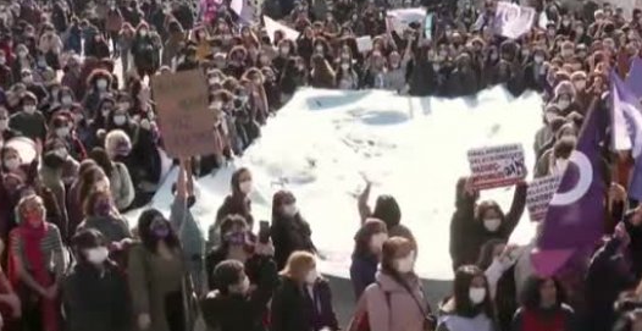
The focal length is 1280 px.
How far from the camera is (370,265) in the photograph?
7.80 metres

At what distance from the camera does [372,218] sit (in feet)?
27.3

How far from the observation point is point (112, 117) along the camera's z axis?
39.9ft

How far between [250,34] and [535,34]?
16.6 feet

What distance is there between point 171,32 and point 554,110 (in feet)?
34.8

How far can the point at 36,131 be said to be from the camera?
12238 mm

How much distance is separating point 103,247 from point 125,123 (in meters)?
4.77

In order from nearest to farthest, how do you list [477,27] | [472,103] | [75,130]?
[75,130] < [472,103] < [477,27]

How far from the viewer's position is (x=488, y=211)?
315 inches

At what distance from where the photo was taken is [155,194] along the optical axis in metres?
11.1

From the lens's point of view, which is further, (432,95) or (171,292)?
(432,95)

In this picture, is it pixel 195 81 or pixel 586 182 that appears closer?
pixel 586 182

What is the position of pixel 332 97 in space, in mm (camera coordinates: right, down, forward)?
(162, -953, 17854)

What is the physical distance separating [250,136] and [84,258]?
7.46 metres

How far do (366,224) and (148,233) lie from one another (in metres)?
1.32

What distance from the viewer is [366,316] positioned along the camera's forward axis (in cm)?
714

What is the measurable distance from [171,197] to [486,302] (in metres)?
4.73

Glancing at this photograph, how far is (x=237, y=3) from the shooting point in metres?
23.3

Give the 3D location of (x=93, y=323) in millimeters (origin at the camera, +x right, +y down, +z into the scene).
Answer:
(-1297, 897, 7324)

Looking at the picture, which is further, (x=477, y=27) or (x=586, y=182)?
(x=477, y=27)

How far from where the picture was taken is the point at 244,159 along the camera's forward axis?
43.9 feet

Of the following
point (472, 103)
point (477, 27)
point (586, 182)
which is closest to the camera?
point (586, 182)

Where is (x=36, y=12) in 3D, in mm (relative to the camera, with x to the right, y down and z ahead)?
(-6011, -3218, 27200)
